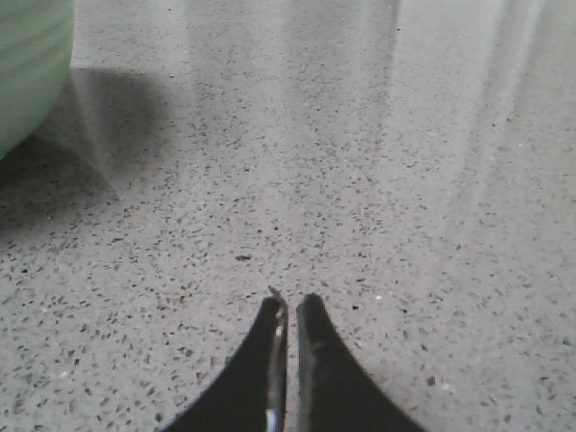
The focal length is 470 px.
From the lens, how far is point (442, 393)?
0.147m

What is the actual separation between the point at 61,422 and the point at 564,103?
0.323 metres

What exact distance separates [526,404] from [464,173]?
0.127m

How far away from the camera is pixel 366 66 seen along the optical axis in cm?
35.7

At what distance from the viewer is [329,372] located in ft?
0.262

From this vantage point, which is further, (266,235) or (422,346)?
(266,235)

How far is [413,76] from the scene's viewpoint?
341mm

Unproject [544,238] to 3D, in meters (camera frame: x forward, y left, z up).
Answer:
(0.203, -0.109, -0.010)

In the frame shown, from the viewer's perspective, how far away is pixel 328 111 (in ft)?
0.973

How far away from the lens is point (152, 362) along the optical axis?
0.510 ft

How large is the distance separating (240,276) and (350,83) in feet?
0.647

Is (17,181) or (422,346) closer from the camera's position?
(422,346)

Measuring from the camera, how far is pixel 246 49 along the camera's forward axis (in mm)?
383

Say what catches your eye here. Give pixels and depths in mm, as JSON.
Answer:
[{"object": "green bowl", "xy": [13, 57], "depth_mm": 181}]

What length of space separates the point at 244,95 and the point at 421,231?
16.4cm

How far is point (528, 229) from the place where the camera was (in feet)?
0.683

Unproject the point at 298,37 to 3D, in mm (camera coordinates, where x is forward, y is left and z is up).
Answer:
(410, -9, 156)

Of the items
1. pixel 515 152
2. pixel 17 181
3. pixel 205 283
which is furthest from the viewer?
pixel 515 152
